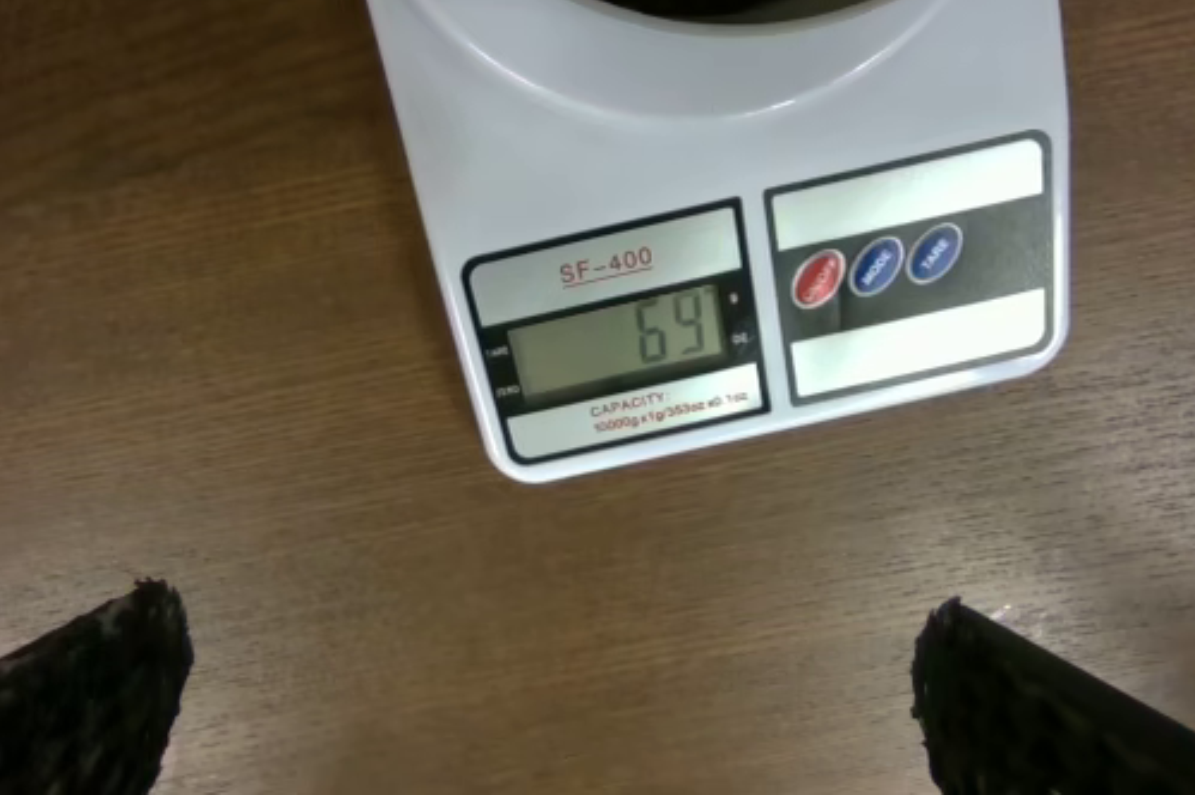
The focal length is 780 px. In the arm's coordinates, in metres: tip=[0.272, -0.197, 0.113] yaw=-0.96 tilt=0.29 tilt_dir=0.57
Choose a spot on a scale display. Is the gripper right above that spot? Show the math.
Scale display: pixel (626, 348)
Going straight down, the gripper lands at: (559, 429)
Error right in the picture ≈ 0.016 m
Error up in the picture ≈ 0.022 m
Picture right, in the arm's axes = (cos(yaw), sin(yaw)) = (cos(-0.96), sin(-0.96)) = (0.574, -0.819)
Picture up, in the arm's axes = (-sin(yaw), cos(yaw)) = (0.819, 0.574)
Move = error right · picture right + error up · picture up = 0.016 · (0.574, -0.819) + 0.022 · (0.819, 0.574) = (0.027, 0.000) m
New position = tip + move = (0.272, -0.197) + (0.027, 0.000) = (0.299, -0.197) m
Distance to move = √(0.027² + 0.000²) = 0.027 m
Lined up (within 0.02 m)? 0.027 ≥ 0.02, so no
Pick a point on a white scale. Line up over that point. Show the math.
White scale: pixel (518, 77)
Going straight down, the gripper lands at: (559, 429)
Error right in the picture ≈ -0.010 m
Error up in the picture ≈ 0.084 m
Picture right, in the arm's axes = (cos(yaw), sin(yaw)) = (cos(-0.96), sin(-0.96)) = (0.574, -0.819)
Picture up, in the arm's axes = (-sin(yaw), cos(yaw)) = (0.819, 0.574)
Move = error right · picture right + error up · picture up = -0.010 · (0.574, -0.819) + 0.084 · (0.819, 0.574) = (0.063, 0.056) m
New position = tip + move = (0.272, -0.197) + (0.063, 0.056) = (0.335, -0.141) m
Distance to move = √(0.063² + 0.056²) = 0.084 m
Lined up to begin with (within 0.02 m)? 0.084 ≥ 0.02, so no
